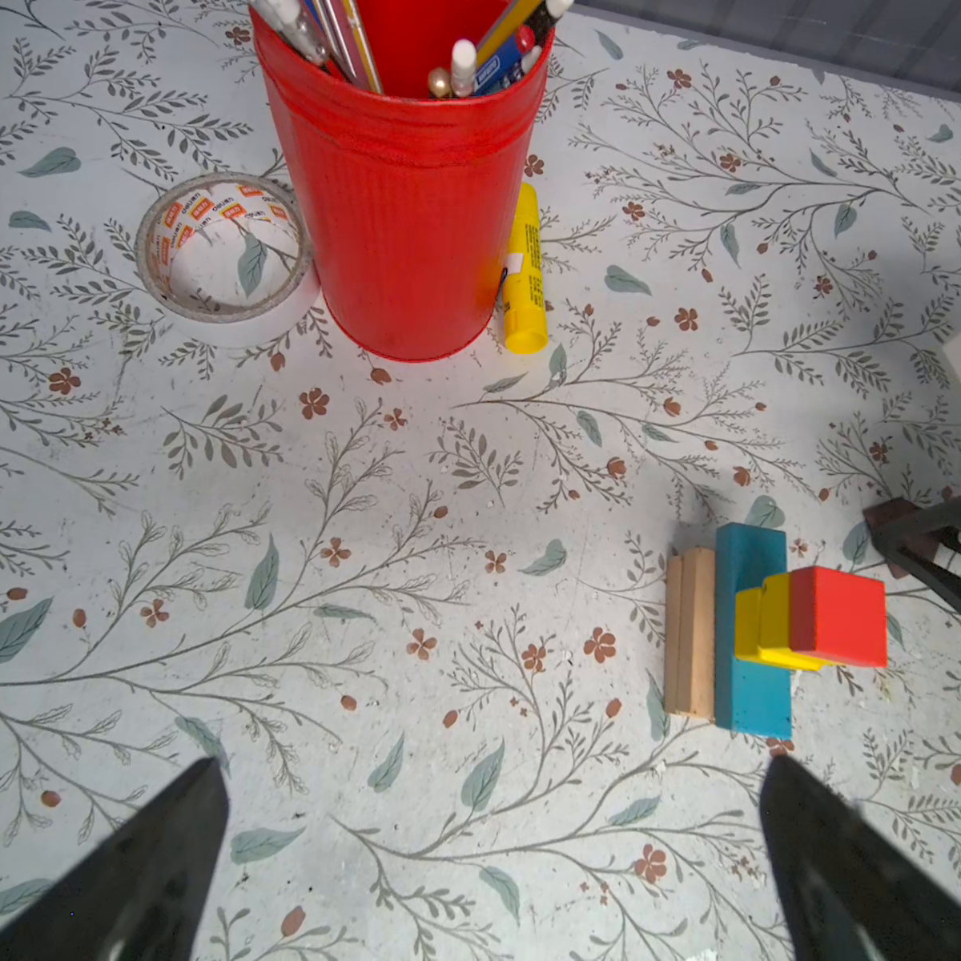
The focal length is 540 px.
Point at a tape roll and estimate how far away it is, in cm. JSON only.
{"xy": [222, 245], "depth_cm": 31.9}
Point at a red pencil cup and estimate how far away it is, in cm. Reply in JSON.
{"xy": [404, 168], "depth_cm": 19.3}
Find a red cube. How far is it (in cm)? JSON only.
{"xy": [836, 602], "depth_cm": 20.3}
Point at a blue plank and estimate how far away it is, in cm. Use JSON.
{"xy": [750, 548], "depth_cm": 26.3}
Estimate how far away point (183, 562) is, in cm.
26.9
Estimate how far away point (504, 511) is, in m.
0.30
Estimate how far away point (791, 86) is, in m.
0.42
